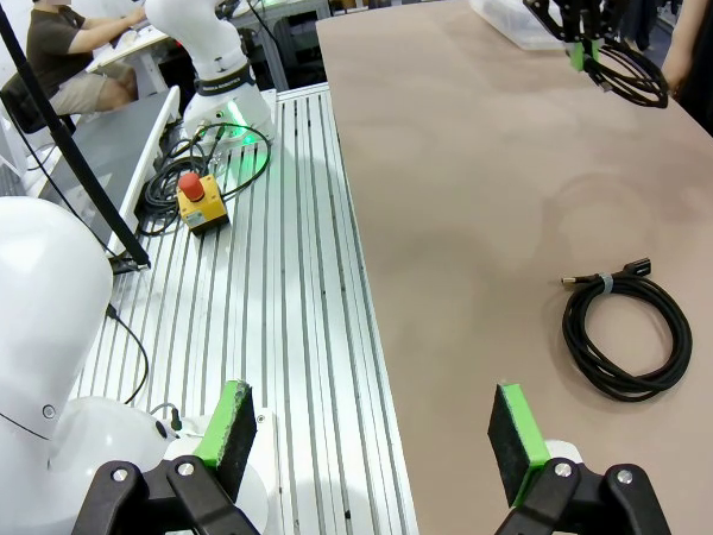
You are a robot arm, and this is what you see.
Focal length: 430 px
the point at (418, 38) distance to camera - 80 centimeters
straight-line distance the point at (113, 476) to the point at (441, 375) - 31 centimeters
the point at (184, 243) camera depth - 74 centimeters
distance the point at (692, 87) to the point at (418, 38) - 59 centimeters
the point at (692, 87) distance from lens - 62 centimeters
the point at (441, 375) depth - 36 centimeters
